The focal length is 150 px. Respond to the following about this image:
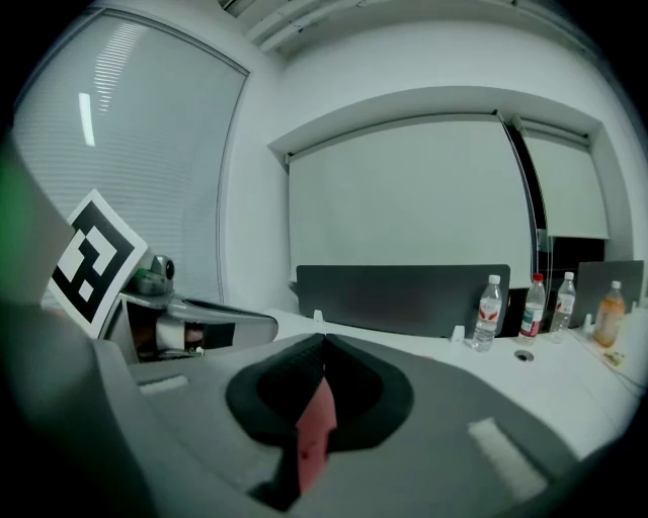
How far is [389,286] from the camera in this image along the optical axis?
48.6 centimetres

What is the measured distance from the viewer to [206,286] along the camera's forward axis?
55.6 centimetres

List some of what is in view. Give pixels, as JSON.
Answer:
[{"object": "blinds", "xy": [131, 152]}]

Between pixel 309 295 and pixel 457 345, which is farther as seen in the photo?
pixel 309 295

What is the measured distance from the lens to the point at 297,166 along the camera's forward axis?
35.42 inches

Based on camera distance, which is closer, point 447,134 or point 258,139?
point 447,134

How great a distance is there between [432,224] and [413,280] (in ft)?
0.982

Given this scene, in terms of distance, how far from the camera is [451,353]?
33.0 centimetres

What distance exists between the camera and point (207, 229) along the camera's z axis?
1.854ft

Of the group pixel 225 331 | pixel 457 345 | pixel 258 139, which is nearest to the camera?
pixel 225 331

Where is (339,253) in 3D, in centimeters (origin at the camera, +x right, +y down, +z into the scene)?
(7.1, -1.9, 78.1)

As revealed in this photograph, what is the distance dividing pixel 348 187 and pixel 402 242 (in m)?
0.380

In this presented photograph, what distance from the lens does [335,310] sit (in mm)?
597

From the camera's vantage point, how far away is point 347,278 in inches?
22.05

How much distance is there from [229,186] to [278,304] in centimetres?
71.2

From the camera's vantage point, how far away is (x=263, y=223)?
0.818 metres

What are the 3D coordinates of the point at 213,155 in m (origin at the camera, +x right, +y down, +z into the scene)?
(-0.535, -0.485, 0.551)

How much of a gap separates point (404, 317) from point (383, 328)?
0.089m
